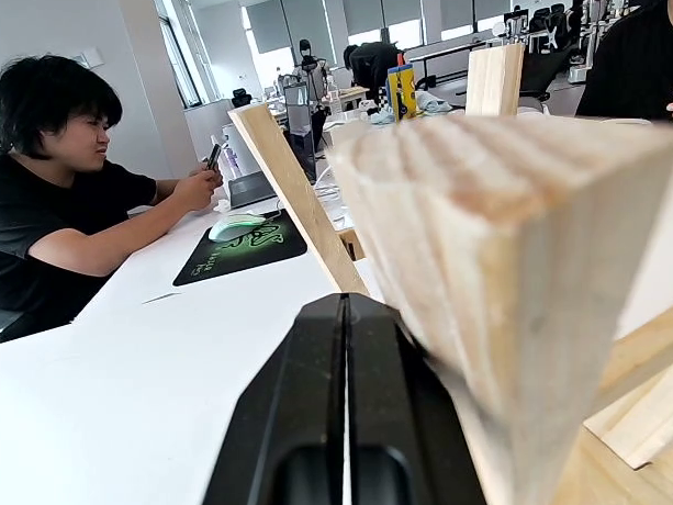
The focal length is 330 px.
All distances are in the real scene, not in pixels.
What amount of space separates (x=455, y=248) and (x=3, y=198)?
1018 millimetres

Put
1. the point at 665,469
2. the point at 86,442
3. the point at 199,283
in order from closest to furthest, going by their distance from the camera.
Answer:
the point at 665,469
the point at 86,442
the point at 199,283

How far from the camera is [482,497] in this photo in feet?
0.14

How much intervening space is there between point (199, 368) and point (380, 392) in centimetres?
36.3

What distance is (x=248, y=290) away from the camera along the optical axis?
1.645ft

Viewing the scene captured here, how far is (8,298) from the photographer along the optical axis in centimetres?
84.0

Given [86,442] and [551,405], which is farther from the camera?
[86,442]

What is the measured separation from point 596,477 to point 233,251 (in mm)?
605

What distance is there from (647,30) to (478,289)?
1181mm

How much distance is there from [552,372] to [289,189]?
6.66 inches

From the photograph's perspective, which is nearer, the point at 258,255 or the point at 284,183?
the point at 284,183

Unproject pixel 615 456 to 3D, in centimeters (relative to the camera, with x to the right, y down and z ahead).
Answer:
(16.6, 12.1, 18.4)

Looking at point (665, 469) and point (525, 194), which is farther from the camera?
point (665, 469)

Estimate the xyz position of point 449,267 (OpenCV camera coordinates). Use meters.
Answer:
(0.023, 0.003, 0.068)

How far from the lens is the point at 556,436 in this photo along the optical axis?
76 mm

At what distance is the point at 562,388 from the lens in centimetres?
7.1

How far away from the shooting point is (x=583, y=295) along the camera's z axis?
0.209ft

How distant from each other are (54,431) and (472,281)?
0.45 meters

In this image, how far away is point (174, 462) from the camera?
26.8cm

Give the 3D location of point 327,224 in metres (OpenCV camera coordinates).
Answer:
(-0.006, -0.018, 0.224)

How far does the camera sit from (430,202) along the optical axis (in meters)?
0.07

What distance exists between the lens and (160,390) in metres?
0.35

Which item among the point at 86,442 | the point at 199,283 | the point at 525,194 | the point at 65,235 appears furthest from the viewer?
the point at 65,235
